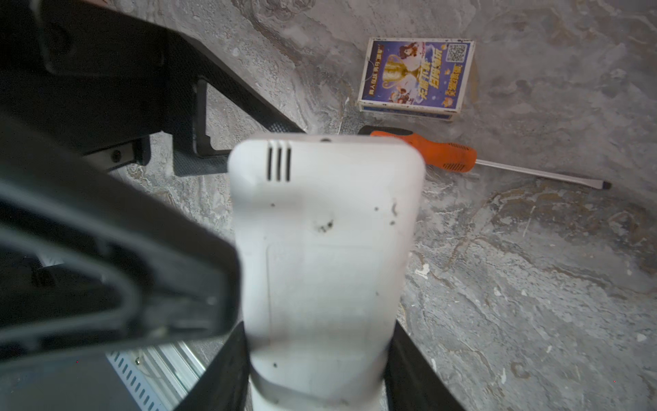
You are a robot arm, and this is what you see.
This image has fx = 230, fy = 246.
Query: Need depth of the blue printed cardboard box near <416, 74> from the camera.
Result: 8.1 in
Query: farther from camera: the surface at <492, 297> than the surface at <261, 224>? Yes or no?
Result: yes
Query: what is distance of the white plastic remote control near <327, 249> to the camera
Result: 2.5 in
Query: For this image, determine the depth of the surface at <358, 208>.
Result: 2.4 in
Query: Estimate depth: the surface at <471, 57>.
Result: 7.6 in
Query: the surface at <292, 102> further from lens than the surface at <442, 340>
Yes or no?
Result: yes
